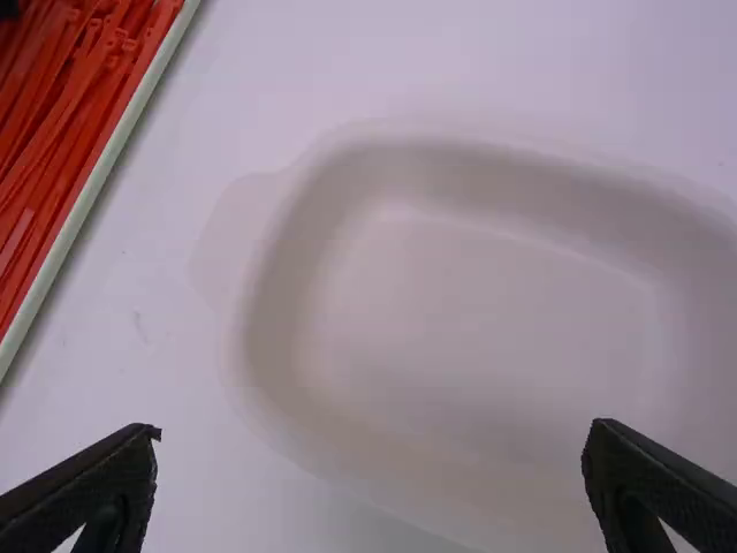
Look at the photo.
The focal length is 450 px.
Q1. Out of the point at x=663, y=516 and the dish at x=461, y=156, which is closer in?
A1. I'd say the point at x=663, y=516.

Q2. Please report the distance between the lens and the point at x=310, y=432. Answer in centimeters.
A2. The camera is 17.2 centimeters from the point at x=310, y=432.

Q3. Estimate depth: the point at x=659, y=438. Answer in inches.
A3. Around 6.7 inches.

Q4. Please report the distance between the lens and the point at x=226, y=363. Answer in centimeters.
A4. Roughly 17.2 centimeters from the viewpoint.

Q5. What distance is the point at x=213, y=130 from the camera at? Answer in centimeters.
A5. 25.6 centimeters.

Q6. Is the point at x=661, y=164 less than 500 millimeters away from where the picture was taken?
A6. yep

